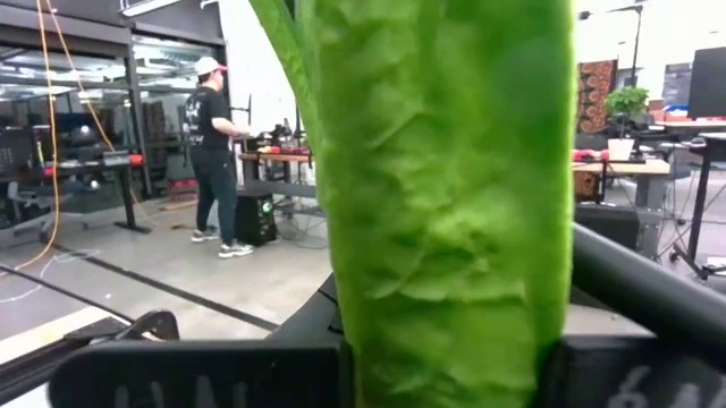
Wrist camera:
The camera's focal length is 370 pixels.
Is the distance from the camera to point [20, 66] greater than the distance to point [166, 19]? Reply YES or NO.
NO
Tell me the distance between the camera and point [79, 91]. Give it in m.
Looks like 3.82 m.
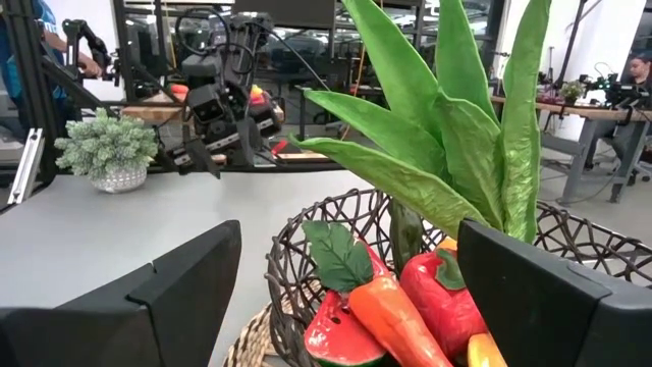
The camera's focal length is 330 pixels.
Is the distance from the camera to point [626, 151] greater than the distance to point [408, 87]? Reply YES or NO.
YES
Tell me the distance between the camera and point [613, 174]. Give it in m.
Looks like 2.97 m.
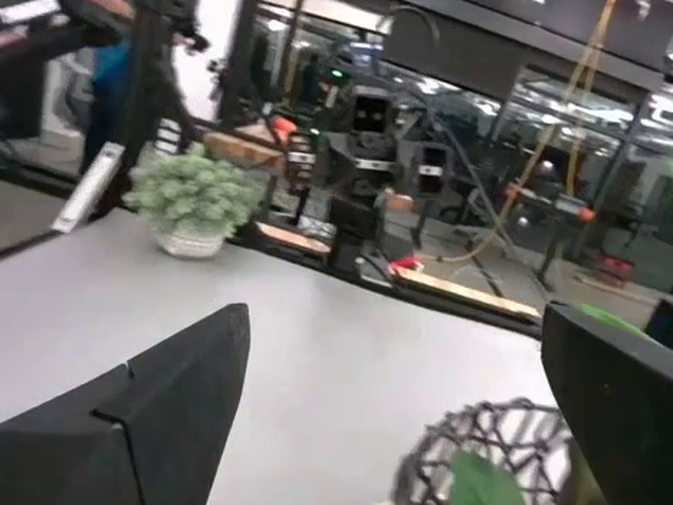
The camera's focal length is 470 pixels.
Is the distance from the camera to point [158, 405] greater than the distance to point [462, 445]? Reply YES or NO.
NO
Tell me the distance between the camera and point [261, 409]. Give it in m.
Looks like 0.41 m.
